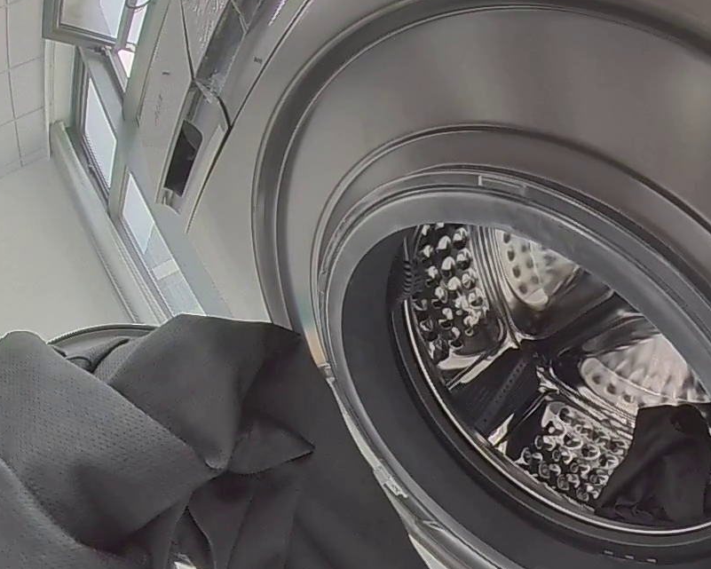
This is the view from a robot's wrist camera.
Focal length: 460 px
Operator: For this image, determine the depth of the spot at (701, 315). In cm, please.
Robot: 12.3cm
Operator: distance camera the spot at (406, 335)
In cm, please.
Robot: 39.3cm
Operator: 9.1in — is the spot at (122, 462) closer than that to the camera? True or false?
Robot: True
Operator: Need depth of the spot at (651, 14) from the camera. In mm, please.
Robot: 104mm
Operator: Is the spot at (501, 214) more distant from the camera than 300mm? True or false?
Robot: False
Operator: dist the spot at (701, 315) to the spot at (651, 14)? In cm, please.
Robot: 9.5cm
